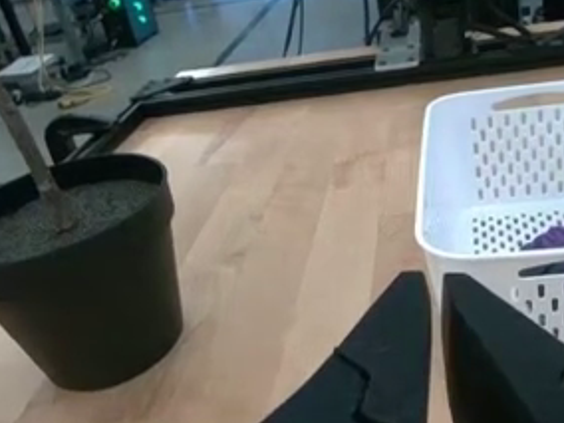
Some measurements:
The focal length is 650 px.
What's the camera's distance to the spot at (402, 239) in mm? 436 mm
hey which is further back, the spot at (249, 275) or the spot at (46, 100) the spot at (46, 100)
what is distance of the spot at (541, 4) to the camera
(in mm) 992 mm
